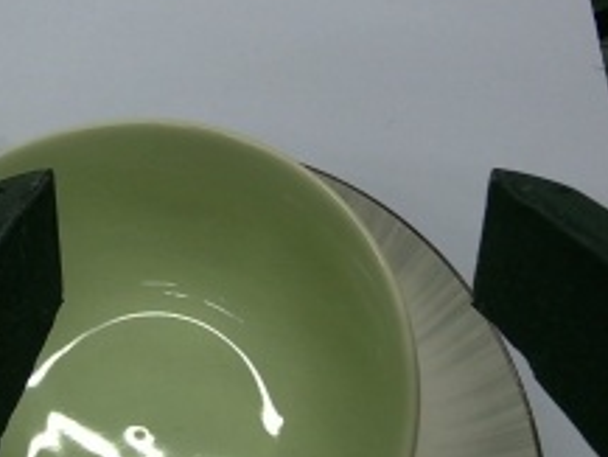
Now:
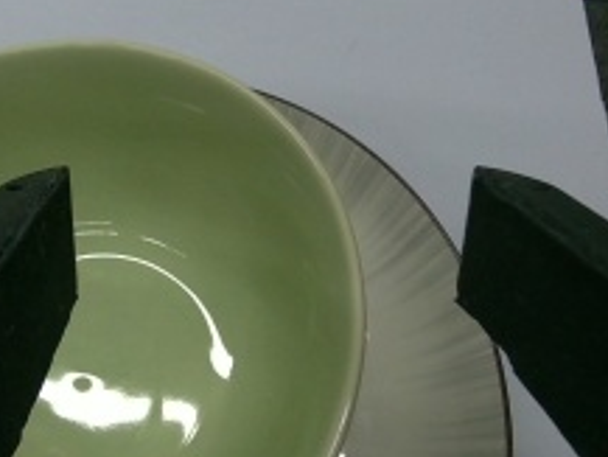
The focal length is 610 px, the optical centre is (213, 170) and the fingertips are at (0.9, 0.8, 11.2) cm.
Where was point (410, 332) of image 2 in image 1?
[453, 398]
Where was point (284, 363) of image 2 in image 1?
[333, 426]
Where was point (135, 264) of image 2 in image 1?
[187, 323]
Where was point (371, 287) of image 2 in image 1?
[420, 347]
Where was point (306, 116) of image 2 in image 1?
[352, 191]
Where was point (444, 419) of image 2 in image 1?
out of view
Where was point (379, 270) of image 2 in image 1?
[421, 338]
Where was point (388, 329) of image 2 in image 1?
[432, 394]
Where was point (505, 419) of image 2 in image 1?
out of view
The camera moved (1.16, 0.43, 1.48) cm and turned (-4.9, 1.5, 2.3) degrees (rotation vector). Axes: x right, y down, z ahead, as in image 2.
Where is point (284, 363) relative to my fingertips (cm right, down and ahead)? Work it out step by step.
Match in image 1: (333, 426)
Lens distortion: small
Without the rotation = (333, 426) rotated by (4.9, -1.5, -2.3) degrees = (322, 361)
Parallax in x = 322 − 284 = 38 px
Pixels from centre = 322 − 213 = 109 px
Depth = (focal length × move right − pixels from centre × move ahead) / parallax = (610 × 1.16 − 109 × 1.48) / 38 = (707.6 − 161.32) / 38 = 546.28 / 38 = 14.4 cm
Right of the camera = (x − centre x) × depth / focal length = (284 − 213) × 14.4 / 610 = 1.7 cm
Down from the camera = (y − centre y) × depth / focal length = (363 − 170) × 14.4 / 610 = 4.6 cm
Offset = (right, down, depth) − fingertips = (1.7, 4.6, 14.4) − (0.9, 0.8, 11.2) = (0.8, 3.8, 3.2) cm
If I closed now, would that point be between the fingertips? no
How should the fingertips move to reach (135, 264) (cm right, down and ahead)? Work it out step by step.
Match in image 1: (187, 323)
Lens distortion: small
Without the rotation = (187, 323) rotated by (4.9, -1.5, -2.3) degrees = (177, 270)
Parallax in x = 177 − 135 = 42 px
Pixels from centre = 177 − 213 = -36 px
Depth = (focal length × move right − pixels from centre × move ahead) / parallax = (610 × 1.16 − (-36) × 1.48) / 42 = (707.6 − (-53.28)) / 42 = 760.88 / 42 = 18.1 cm
Right of the camera = (x − centre x) × depth / focal length = (135 − 213) × 18.1 / 610 = -2.3 cm
Down from the camera = (y − centre y) × depth / focal length = (264 − 170) × 18.1 / 610 = 2.8 cm
Offset = (right, down, depth) − fingertips = (-2.3, 2.8, 18.1) − (0.9, 0.8, 11.2) = (-3.2, 2.0, 6.9) cm
If I closed now, would that point be between the fingertips? no
